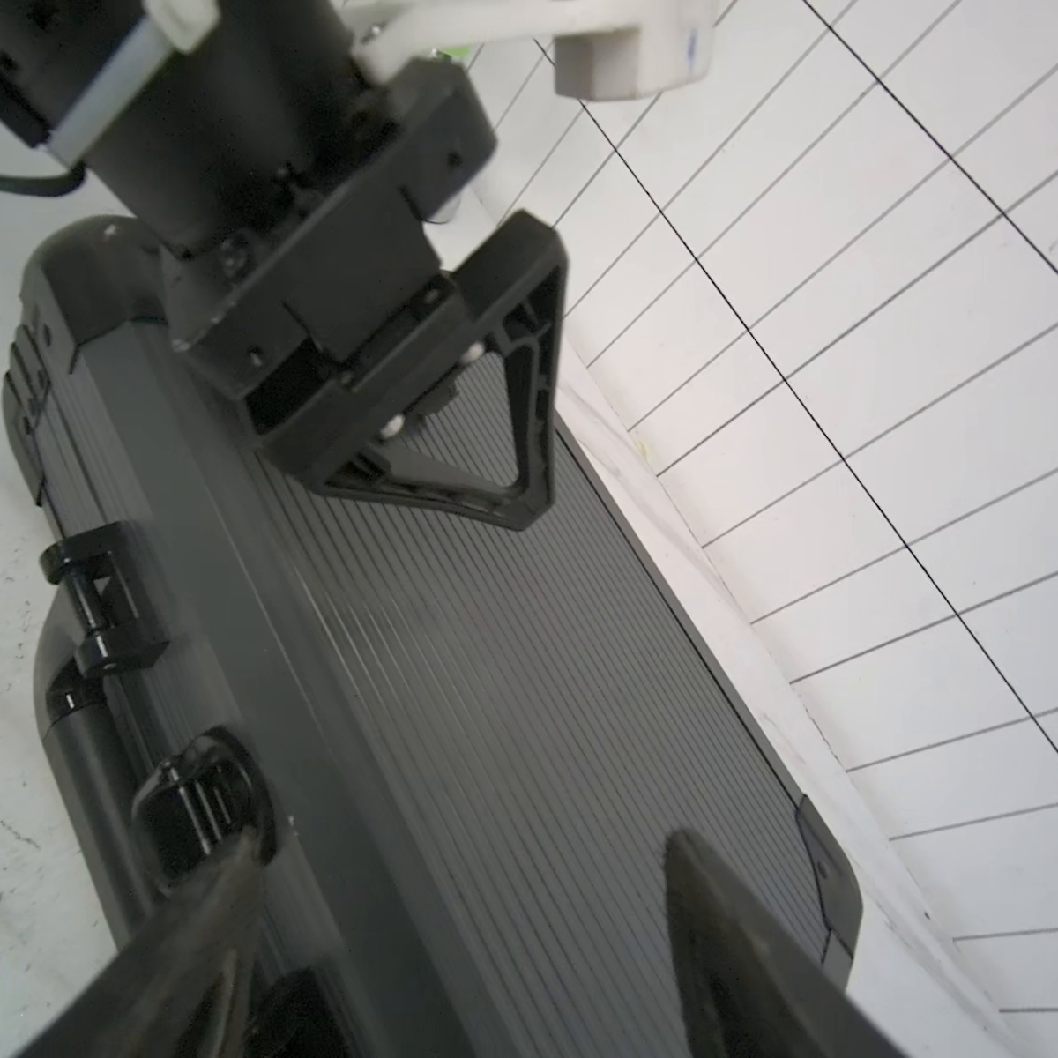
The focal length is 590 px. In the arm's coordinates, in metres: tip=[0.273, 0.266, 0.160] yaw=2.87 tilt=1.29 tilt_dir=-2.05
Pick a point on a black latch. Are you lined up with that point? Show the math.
Black latch: at (85, 563)
Spot straight below the gripper: (311, 931)
Offset right in the picture ≈ -0.072 m
Offset up in the picture ≈ 0.073 m
Picture right, in the arm's axes = (cos(yaw), sin(yaw)) = (cos(2.87), sin(2.87)) = (-0.963, 0.268)
Picture up, in the arm's axes = (-sin(yaw), cos(yaw)) = (-0.268, -0.963)
Move = offset right × picture right + offset up × picture up = -0.072 × (-0.963, 0.268) + 0.073 × (-0.268, -0.963) = (0.050, -0.090) m
Target = tip + move = (0.273, 0.266) + (0.050, -0.090) = (0.323, 0.176) m
Distance to move = √(0.050² + (-0.090)²) = 0.103 m
Lined up (within 0.02 m)? 0.103 ≥ 0.02, so no
